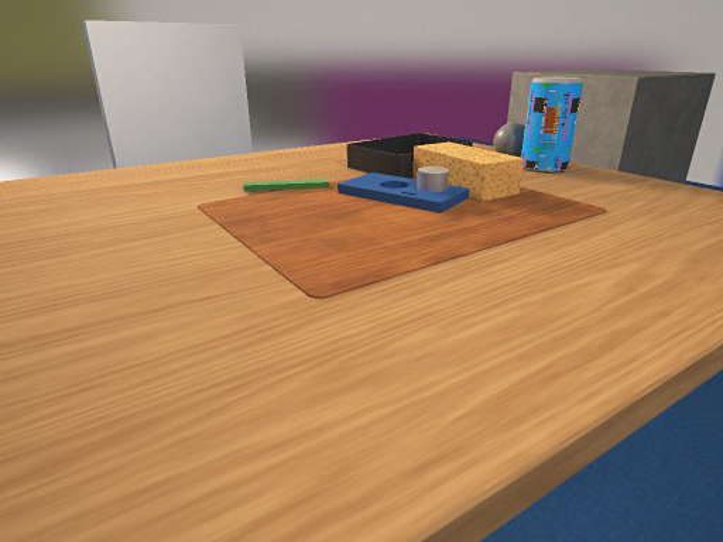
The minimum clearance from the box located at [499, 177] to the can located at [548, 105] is 108 mm.
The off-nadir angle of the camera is 65 deg.
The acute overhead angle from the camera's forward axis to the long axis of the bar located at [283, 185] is 82 deg.
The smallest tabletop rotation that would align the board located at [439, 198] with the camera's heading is 54 deg.
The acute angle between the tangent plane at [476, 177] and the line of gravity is 0 deg.
